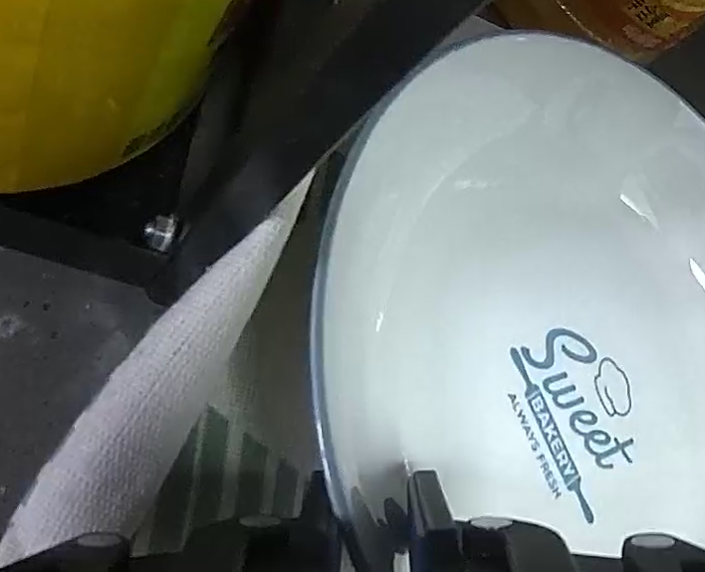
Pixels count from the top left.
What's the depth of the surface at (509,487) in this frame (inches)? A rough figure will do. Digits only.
7

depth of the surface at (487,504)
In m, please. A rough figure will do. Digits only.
0.17

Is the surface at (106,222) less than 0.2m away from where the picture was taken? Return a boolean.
true

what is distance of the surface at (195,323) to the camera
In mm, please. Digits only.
117

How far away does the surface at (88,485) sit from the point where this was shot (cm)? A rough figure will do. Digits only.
11

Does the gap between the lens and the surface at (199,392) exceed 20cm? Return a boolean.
false

